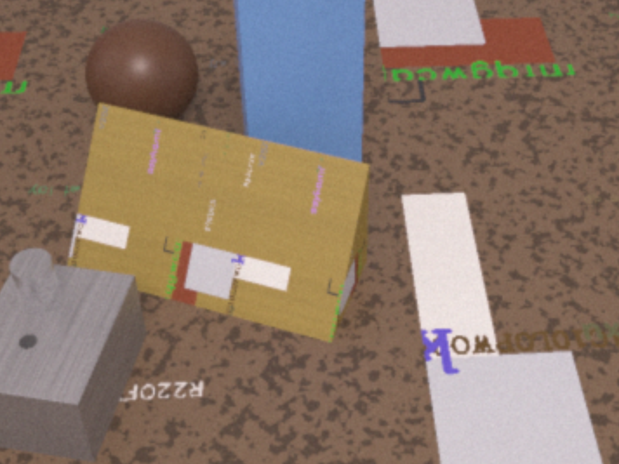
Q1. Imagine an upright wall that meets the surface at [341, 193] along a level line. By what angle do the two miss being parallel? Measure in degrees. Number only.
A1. 39

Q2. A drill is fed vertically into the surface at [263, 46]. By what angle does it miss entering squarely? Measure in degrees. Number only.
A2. 90

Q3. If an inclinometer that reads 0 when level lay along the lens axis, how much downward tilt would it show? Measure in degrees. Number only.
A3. 46

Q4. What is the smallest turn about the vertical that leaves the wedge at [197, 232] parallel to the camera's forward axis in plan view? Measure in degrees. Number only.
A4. 69

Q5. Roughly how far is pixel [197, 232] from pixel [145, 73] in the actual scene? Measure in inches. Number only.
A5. 4

